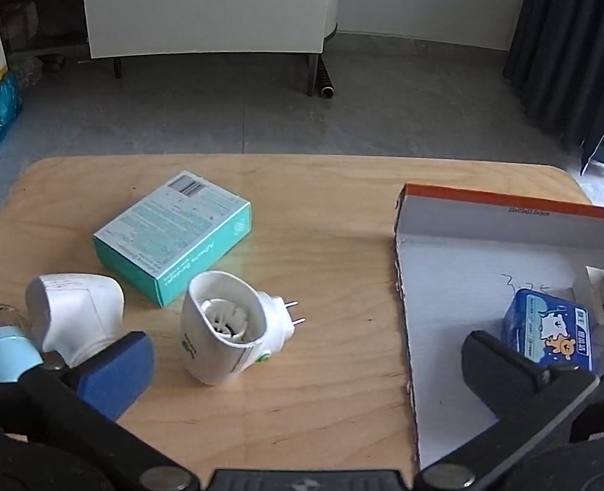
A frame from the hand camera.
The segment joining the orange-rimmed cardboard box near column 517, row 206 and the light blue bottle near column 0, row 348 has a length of 374 millimeters.
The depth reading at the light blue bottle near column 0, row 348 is 228 millimeters.
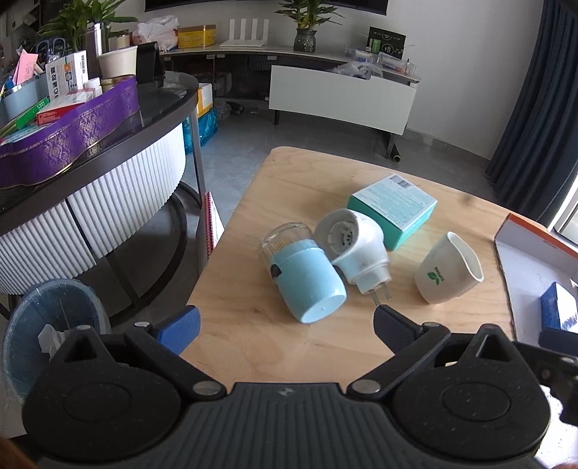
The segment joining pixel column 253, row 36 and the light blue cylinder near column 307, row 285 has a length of 1500 millimeters.
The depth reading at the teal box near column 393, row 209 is 267 millimeters.
